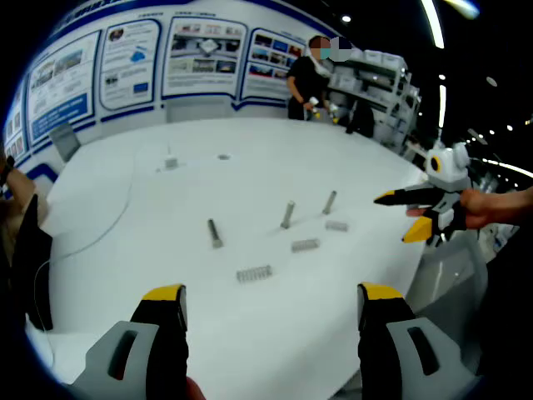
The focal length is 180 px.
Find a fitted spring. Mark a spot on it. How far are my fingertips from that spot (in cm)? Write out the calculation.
Where the fingertips would meet: at (274, 286), depth ≈ 11.6 cm
Fitted spring: at (261, 272), depth ≈ 25.0 cm
Forward = object depth - fingertip depth = 25.0 - 11.6 = 13.4 cm
Right of the fingertips ≈ -1.5 cm
Down from the fingertips ≈ 4.4 cm
Total distance = √(forward² + right² + down²) = √(13.4² + (-1.5)² + 4.4²) = 14.2 cm
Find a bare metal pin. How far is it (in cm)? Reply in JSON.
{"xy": [286, 224], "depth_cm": 33.0}
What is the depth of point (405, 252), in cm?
32.3
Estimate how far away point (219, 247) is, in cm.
27.3
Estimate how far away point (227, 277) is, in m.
0.235
